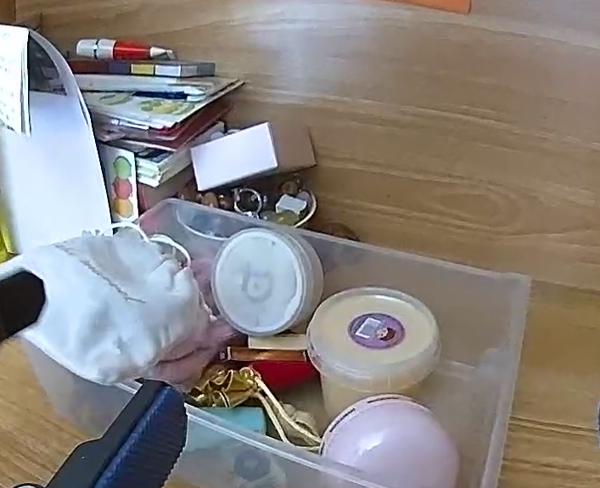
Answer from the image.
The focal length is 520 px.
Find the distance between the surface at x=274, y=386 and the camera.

29.0 cm

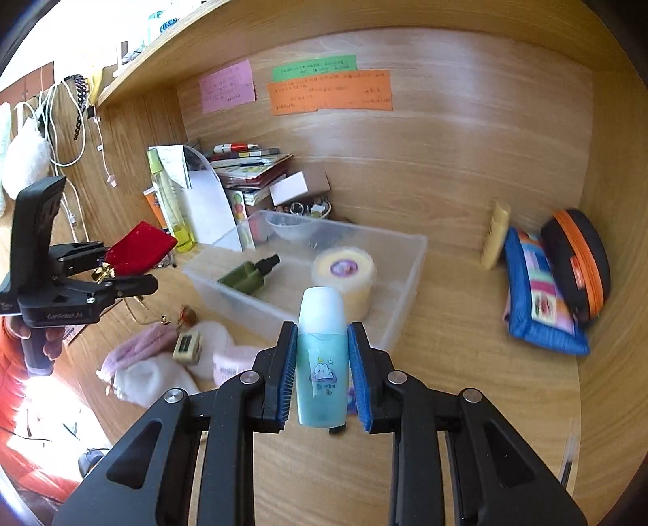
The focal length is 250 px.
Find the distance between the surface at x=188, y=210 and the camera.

43.7 cm

